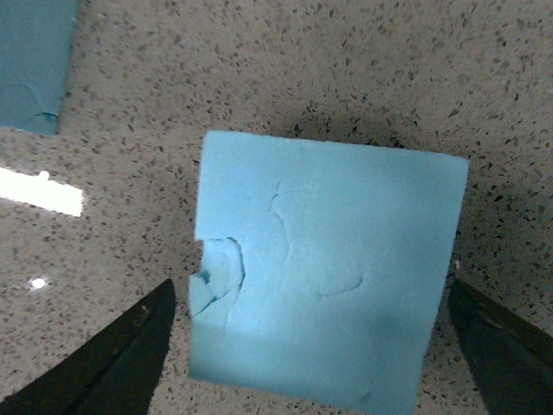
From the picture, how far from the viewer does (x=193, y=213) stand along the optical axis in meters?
0.14

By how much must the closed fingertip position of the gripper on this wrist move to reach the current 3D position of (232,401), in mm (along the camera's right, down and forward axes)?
(-28, 61, 49)

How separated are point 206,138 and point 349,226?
0.131ft

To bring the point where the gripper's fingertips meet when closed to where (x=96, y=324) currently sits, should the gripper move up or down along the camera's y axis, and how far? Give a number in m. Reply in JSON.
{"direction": "down", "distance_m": 0.029}

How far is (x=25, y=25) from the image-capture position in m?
0.12

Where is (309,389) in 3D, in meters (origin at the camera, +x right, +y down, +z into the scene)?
(0.008, 0.043, 0.082)

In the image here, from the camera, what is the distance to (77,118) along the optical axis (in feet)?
0.48

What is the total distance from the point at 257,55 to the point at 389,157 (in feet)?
0.27

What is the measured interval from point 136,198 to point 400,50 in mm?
120

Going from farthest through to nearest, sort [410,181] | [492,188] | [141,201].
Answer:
[141,201]
[492,188]
[410,181]

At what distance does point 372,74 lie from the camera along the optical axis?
0.419 ft

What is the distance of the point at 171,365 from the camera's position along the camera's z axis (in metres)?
0.15

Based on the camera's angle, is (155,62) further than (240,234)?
Yes

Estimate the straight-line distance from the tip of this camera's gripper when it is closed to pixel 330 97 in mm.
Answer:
74

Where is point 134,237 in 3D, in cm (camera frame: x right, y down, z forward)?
(-6.2, 1.1, 14.9)

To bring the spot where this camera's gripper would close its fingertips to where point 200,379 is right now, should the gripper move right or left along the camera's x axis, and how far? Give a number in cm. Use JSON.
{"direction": "left", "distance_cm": 2.8}

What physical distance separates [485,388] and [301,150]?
7.5 centimetres

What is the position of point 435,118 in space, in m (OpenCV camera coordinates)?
(0.058, -0.034, 0.126)

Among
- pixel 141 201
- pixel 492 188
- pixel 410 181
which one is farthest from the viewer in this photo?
pixel 141 201

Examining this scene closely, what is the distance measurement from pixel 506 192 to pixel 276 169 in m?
0.10

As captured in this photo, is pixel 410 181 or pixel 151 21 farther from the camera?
pixel 151 21

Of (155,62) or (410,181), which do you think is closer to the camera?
(410,181)

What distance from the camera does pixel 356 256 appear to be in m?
0.08

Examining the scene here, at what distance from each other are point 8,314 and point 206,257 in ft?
0.46

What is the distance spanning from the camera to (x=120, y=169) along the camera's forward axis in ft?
0.48

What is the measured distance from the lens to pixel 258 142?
0.263 ft

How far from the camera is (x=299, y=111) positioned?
13.3 centimetres
